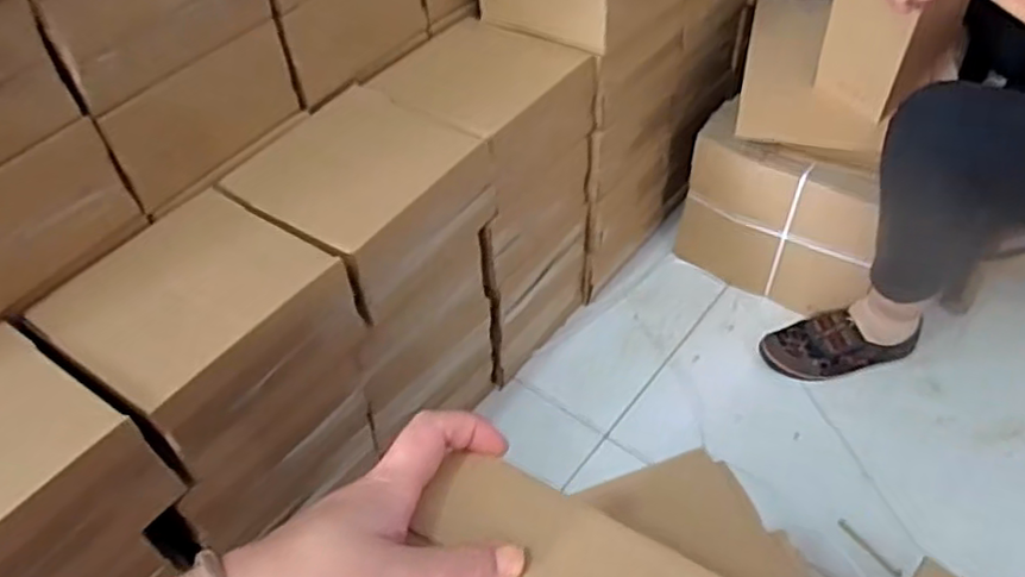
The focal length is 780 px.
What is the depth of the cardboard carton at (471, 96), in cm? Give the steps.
Edges: (431, 38), (584, 143)
Actual span ≈ 21.6 cm
Span in the image = √((584 − 431)² + (143 − 38)²) = 186 px
Distance from the camera = focal length × actual span / span in the image = 780 × 21.6 / 186 = 90.6 cm
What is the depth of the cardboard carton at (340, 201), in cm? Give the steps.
Edges: (307, 117), (480, 272)
Actual span ≈ 24.1 cm
Span in the image = √((480 − 307)² + (272 − 117)²) = 232 px
Distance from the camera = focal length × actual span / span in the image = 780 × 24.1 / 232 = 81.0 cm
